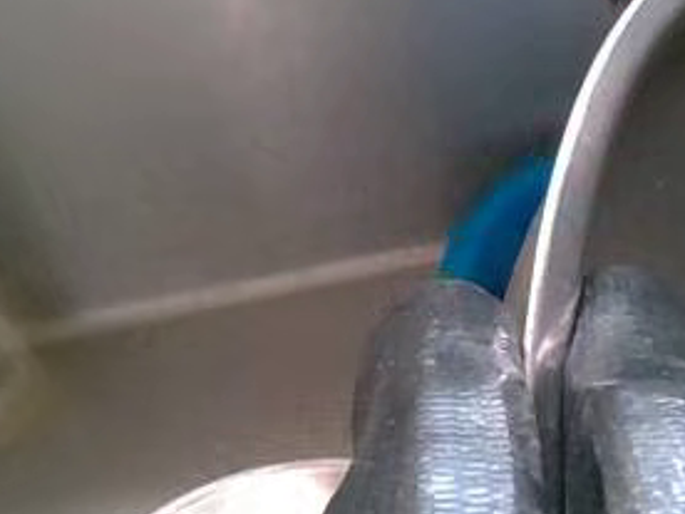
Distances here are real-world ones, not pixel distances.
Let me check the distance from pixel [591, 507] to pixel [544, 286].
They're about 0.027 m apart.
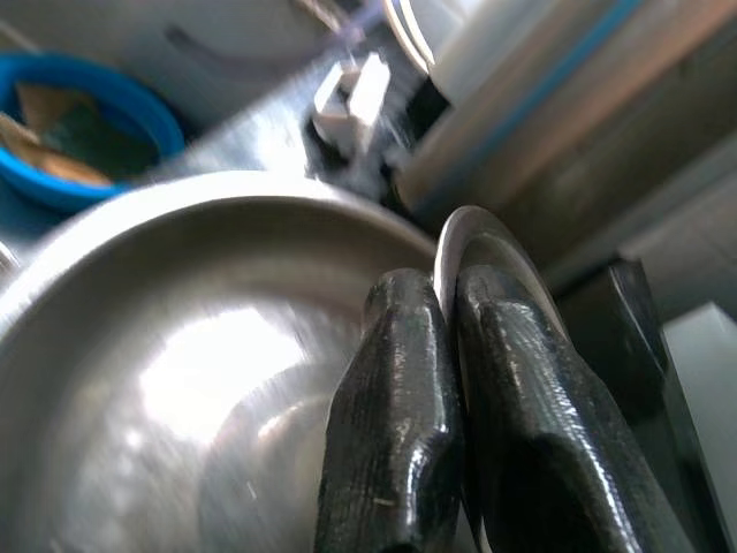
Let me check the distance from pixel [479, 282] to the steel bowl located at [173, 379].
They're about 0.091 m apart.
